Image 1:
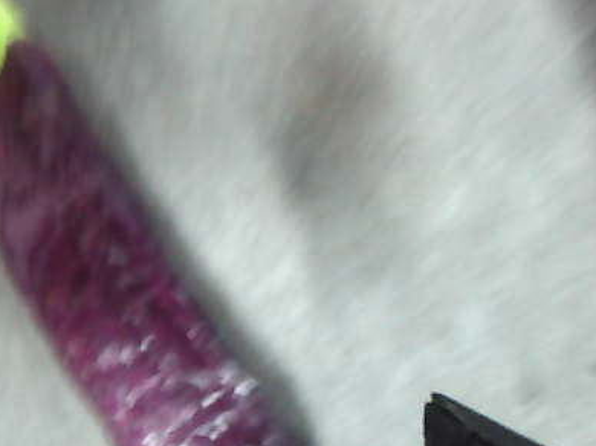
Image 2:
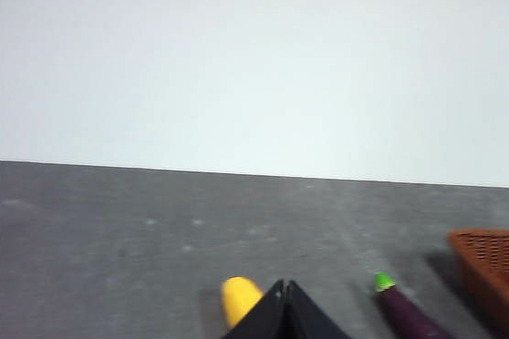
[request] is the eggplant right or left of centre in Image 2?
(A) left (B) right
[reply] (B)
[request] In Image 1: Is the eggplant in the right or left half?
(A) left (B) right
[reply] (A)
